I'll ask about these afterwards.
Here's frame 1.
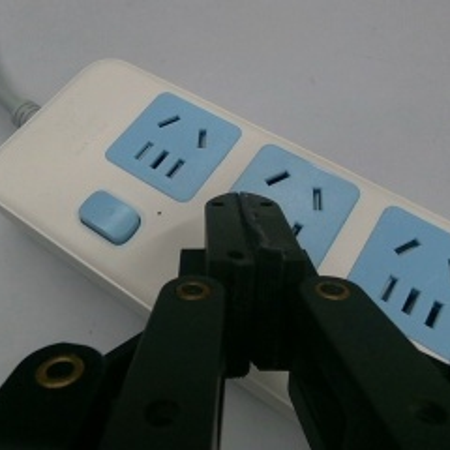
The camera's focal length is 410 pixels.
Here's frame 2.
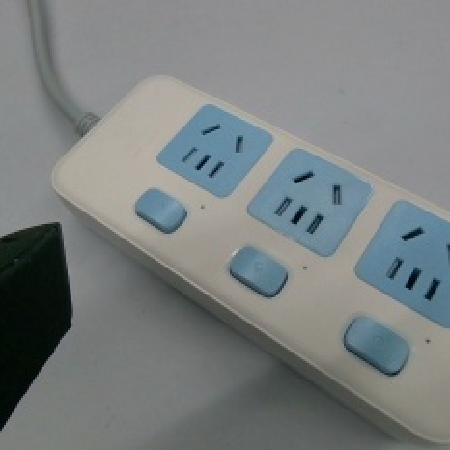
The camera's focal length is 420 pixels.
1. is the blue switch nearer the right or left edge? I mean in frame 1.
left
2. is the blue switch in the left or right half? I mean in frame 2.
right
